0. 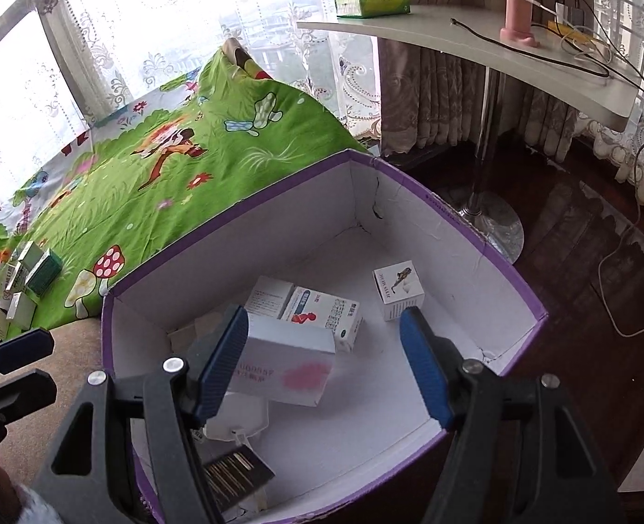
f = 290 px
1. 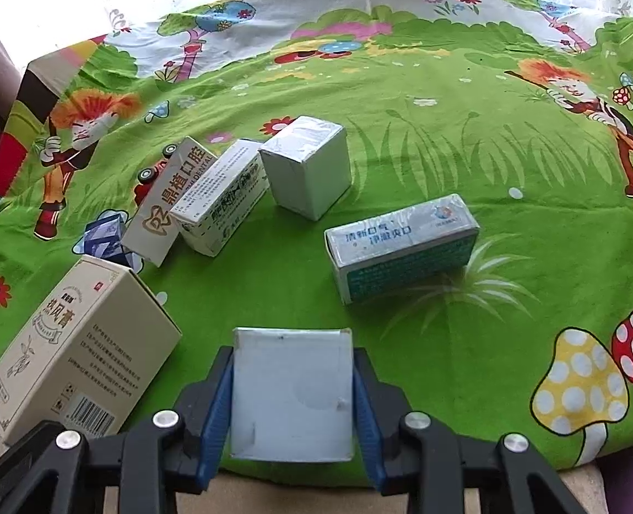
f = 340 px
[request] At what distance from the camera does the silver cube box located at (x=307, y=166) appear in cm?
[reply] The silver cube box located at (x=307, y=166) appears at a camera distance of 17.1 centimeters.
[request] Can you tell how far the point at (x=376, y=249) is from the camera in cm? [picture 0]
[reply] Seen from the camera, the point at (x=376, y=249) lies at a depth of 33.4 centimeters.
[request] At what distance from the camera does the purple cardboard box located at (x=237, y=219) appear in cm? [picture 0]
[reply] The purple cardboard box located at (x=237, y=219) is at a depth of 26.3 centimeters.
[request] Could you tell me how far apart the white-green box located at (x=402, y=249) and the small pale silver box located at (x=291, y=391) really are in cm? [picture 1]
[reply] The white-green box located at (x=402, y=249) and the small pale silver box located at (x=291, y=391) are 7.7 centimeters apart.
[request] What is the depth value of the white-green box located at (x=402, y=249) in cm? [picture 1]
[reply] The white-green box located at (x=402, y=249) is at a depth of 14.3 centimeters.
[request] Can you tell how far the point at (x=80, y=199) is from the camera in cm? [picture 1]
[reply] The estimated depth of the point at (x=80, y=199) from the camera is 27.1 centimeters.
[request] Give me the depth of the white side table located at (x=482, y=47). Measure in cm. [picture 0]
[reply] The white side table located at (x=482, y=47) sits 22.1 centimeters from the camera.
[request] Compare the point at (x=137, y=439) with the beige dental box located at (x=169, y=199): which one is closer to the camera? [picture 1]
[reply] For the point at (x=137, y=439) versus the beige dental box located at (x=169, y=199), closer to the camera is the point at (x=137, y=439).
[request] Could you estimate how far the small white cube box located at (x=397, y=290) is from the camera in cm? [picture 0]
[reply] The distance from the camera to the small white cube box located at (x=397, y=290) comes out to 25.7 centimeters.
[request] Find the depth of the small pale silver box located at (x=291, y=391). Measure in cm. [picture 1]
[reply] The range from the camera to the small pale silver box located at (x=291, y=391) is 10.1 centimeters.
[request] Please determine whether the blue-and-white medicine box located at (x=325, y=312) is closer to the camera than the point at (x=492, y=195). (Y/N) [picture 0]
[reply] Y
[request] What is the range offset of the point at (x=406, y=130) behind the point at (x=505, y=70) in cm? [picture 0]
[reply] With the point at (x=505, y=70) set to zero depth, the point at (x=406, y=130) sits at 75.4 centimeters.
